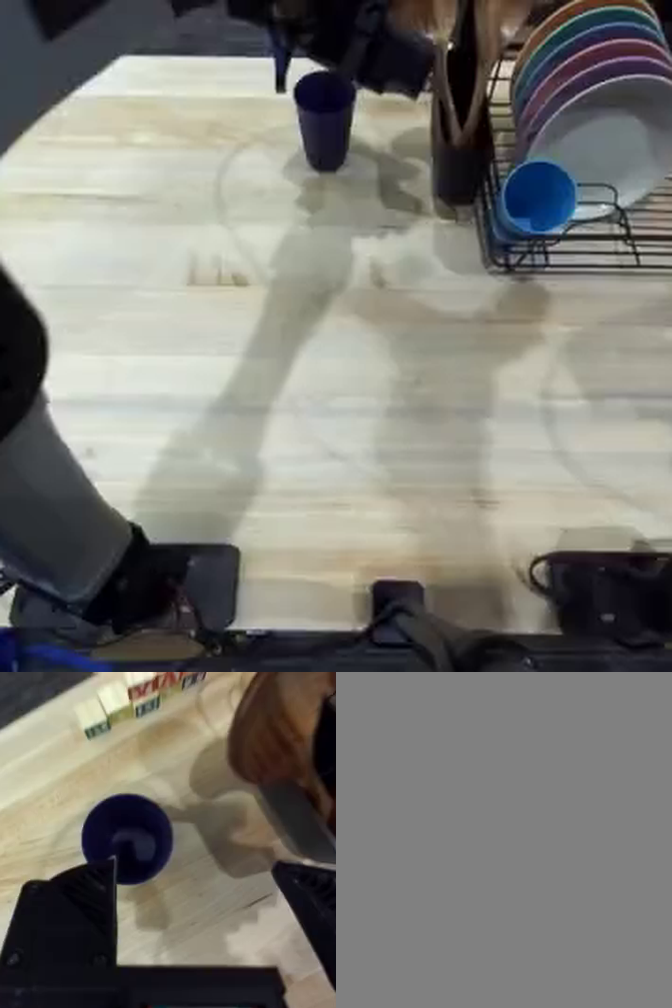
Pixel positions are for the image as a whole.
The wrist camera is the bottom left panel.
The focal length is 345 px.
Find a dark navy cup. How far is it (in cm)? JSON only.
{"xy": [127, 840], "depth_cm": 35.4}
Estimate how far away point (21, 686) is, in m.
1.328
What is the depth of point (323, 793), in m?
0.257
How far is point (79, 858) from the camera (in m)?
0.386
